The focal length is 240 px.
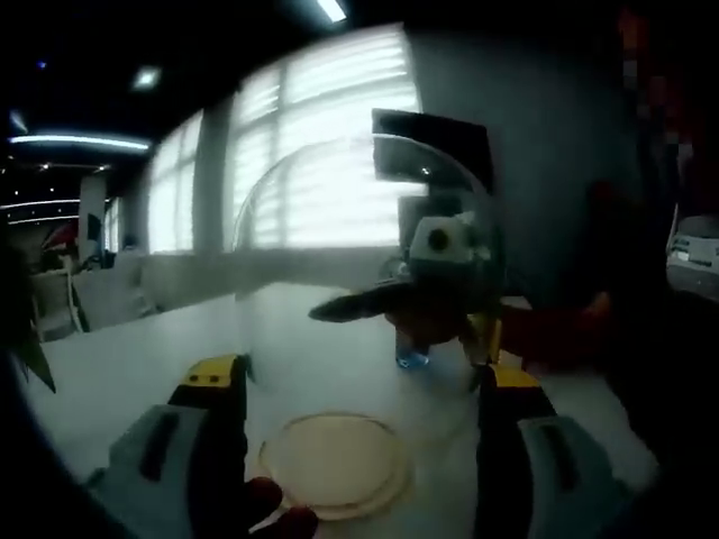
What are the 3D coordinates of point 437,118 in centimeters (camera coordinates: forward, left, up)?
(96.0, -35.1, 69.2)

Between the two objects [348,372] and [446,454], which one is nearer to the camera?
[446,454]

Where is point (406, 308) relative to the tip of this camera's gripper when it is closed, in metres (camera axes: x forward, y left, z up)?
(0.129, -0.048, -0.001)

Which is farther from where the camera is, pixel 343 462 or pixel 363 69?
pixel 363 69

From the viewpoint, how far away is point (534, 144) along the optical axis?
3.328 feet

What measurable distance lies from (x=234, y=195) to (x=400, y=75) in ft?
5.727

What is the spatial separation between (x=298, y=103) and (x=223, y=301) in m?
1.711

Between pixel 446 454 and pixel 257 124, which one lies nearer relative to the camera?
pixel 446 454

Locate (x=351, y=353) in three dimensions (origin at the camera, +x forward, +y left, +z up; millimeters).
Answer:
(466, 29, -189)

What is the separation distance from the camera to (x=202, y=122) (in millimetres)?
2075

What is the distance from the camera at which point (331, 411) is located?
263mm

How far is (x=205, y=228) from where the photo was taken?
2.052 m

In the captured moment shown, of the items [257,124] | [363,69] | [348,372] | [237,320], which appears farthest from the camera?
[257,124]

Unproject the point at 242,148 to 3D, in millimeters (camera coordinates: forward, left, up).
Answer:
(1859, 1169, 1073)

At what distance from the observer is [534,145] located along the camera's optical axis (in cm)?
101.6

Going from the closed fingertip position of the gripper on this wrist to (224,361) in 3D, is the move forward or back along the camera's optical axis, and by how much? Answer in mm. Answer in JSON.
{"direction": "back", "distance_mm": 35}

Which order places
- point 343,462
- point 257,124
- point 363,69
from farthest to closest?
point 257,124, point 363,69, point 343,462

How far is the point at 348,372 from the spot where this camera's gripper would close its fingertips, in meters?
0.305

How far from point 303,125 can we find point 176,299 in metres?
2.572

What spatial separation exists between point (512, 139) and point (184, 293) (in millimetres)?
3442

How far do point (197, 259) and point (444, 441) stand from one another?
8.901 ft

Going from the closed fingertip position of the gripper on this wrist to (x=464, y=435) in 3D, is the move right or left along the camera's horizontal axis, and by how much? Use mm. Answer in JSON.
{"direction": "right", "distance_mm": 123}

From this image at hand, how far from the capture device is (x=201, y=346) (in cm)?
44.3

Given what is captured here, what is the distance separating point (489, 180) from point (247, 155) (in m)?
1.967

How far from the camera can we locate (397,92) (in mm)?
1365

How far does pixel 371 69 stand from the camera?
4.625 ft

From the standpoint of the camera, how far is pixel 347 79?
58.49 inches
